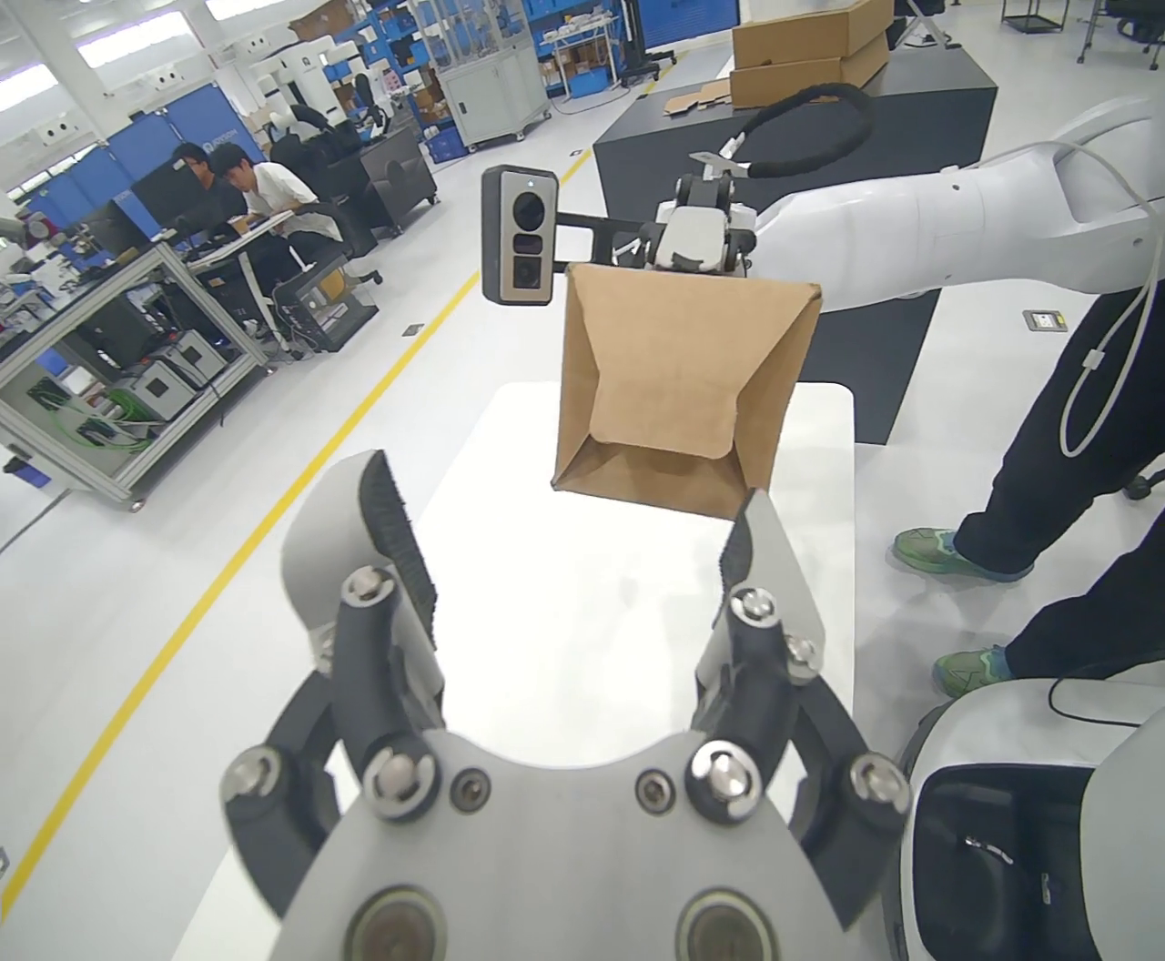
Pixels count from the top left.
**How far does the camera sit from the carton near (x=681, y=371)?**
137 mm or so.

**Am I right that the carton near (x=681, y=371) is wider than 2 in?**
Yes.

